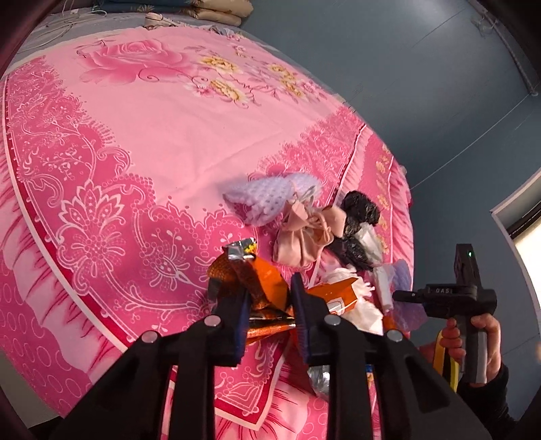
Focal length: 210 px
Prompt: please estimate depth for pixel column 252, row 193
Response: Maybe 0.195 metres.

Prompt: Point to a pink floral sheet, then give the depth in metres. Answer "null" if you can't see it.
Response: column 151, row 142, 0.194 metres

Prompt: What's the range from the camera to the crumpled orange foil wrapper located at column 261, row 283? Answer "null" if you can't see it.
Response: It's 0.104 metres away.

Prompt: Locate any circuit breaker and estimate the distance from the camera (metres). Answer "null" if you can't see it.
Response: null

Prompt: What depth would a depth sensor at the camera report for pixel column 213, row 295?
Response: Depth: 0.121 metres.

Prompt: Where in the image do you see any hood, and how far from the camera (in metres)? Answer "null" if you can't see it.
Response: null

